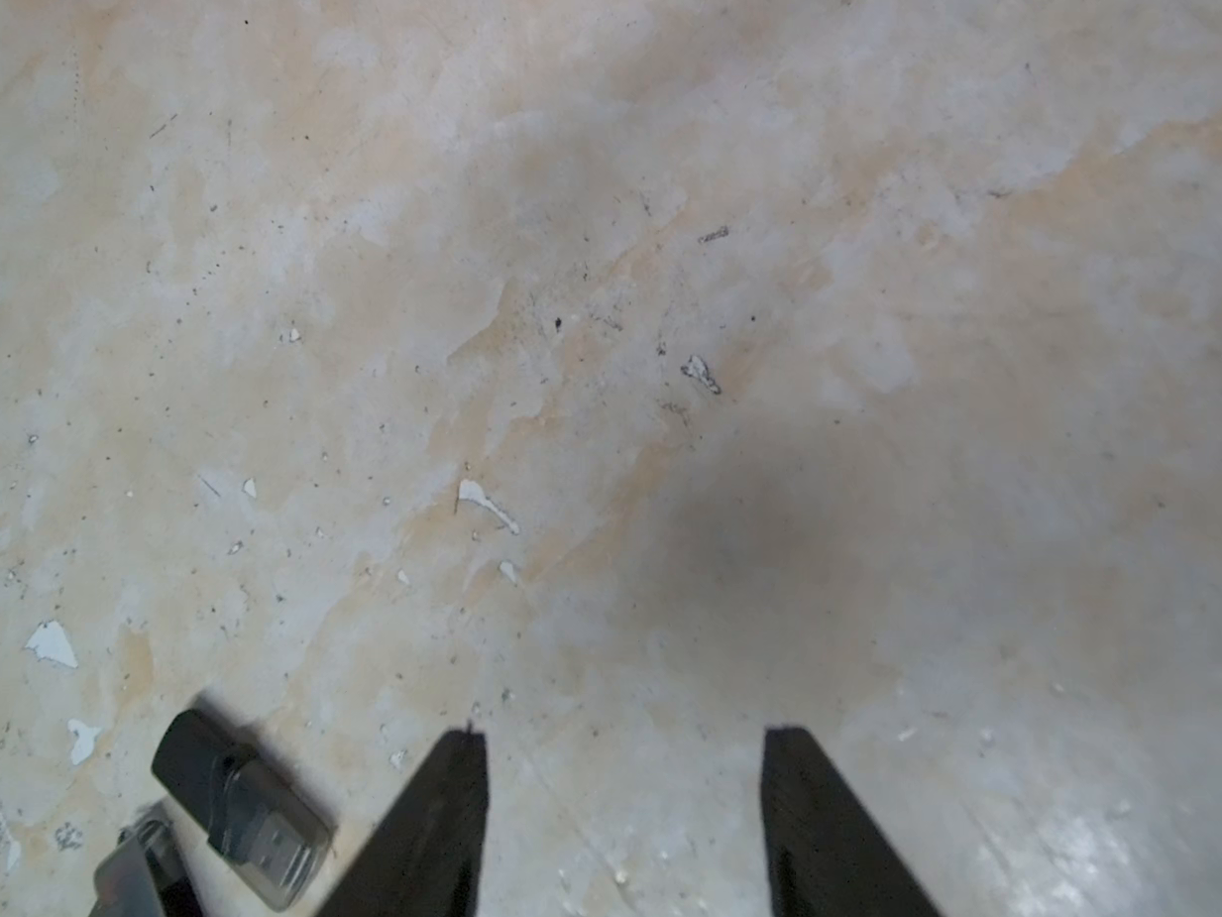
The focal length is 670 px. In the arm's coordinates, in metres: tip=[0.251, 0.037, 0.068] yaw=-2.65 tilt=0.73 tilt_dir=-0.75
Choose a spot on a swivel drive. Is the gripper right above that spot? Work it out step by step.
Swivel drive: pixel (139, 908)
Where the gripper would land: (667, 686)
Gap right in the picture ≈ -0.134 m
Gap up in the picture ≈ -0.054 m
Picture right, in the arm's axes = (cos(yaw), sin(yaw)) = (cos(-2.65), sin(-2.65)) = (-0.882, -0.472)
Picture up, in the arm's axes = (-sin(yaw), cos(yaw)) = (0.472, -0.882)
Move = gap right · picture right + gap up · picture up = -0.134 · (-0.882, -0.472) + (-0.054) · (0.472, -0.882) = (0.093, 0.111) m
Goal = tip + move = (0.251, 0.037) + (0.093, 0.111) = (0.344, 0.148) m
Distance to move = √(0.093² + 0.111²) = 0.145 m
Lined up (within 0.02 m)? 0.145 ≥ 0.02, so no
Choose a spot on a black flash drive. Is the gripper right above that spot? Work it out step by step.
Black flash drive: pixel (238, 809)
Where the gripper would land: (667, 686)
Gap right in the picture ≈ -0.109 m
Gap up in the picture ≈ -0.031 m
Picture right, in the arm's axes = (cos(yaw), sin(yaw)) = (cos(-2.65), sin(-2.65)) = (-0.882, -0.472)
Picture up, in the arm's axes = (-sin(yaw), cos(yaw)) = (0.472, -0.882)
Move = gap right · picture right + gap up · picture up = -0.109 · (-0.882, -0.472) + (-0.031) · (0.472, -0.882) = (0.082, 0.079) m
Goal = tip + move = (0.251, 0.037) + (0.082, 0.079) = (0.333, 0.116) m
Distance to move = √(0.082² + 0.079²) = 0.114 m
Lined up (within 0.02 m)? 0.114 ≥ 0.02, so no
